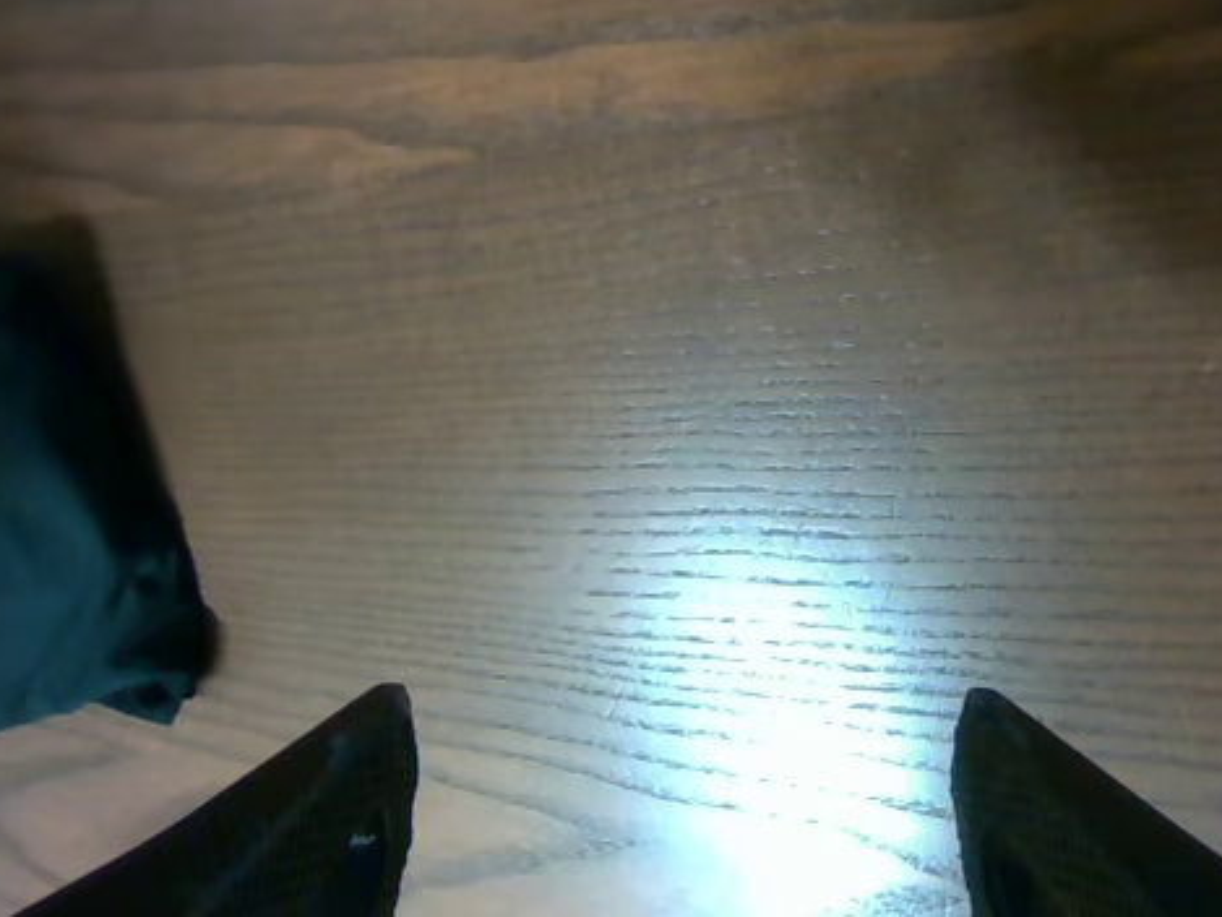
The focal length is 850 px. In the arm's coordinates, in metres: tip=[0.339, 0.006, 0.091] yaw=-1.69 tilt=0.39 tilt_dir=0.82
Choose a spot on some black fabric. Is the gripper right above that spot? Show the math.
Black fabric: at (35, 616)
Going straight down, the gripper lands at: (831, 512)
Offset right in the image ~ -0.241 m
Offset up in the image ~ -0.052 m
Image right, in the arm's axes = (cos(yaw), sin(yaw)) = (cos(-1.69), sin(-1.69)) = (-0.119, -0.993)
Image up, in the arm's axes = (-sin(yaw), cos(yaw)) = (0.993, -0.119)
Move = offset right * image right + offset up * image up = -0.241 * (-0.119, -0.993) + (-0.052) * (0.993, -0.119) = (-0.023, 0.246) m
Target = tip + move = (0.339, 0.006) + (-0.023, 0.246) = (0.316, 0.252) m
Distance to move = sqrt((-0.023)**2 + 0.246**2) = 0.247 m
Lined up (within 0.02 m)? 0.247 >= 0.02, so no
